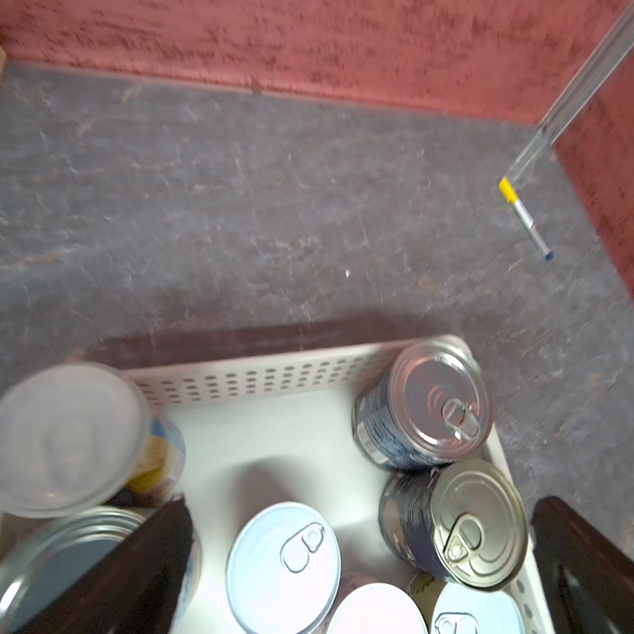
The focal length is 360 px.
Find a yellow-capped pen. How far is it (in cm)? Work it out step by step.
Position in the image: (507, 190)
Opposite edges: (501, 180), (550, 260)
Size in the image = √((550 - 501)² + (260 - 180)²) = 94 px
True size ≈ 14.4 cm
Distance from the camera = focal length × true size / size in the image = 360 × 14.4 / 94 = 55.1 cm
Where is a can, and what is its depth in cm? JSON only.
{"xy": [451, 511], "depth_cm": 24.2}
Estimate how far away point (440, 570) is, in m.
0.234
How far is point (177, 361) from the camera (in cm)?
33.1
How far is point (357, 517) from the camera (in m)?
0.320
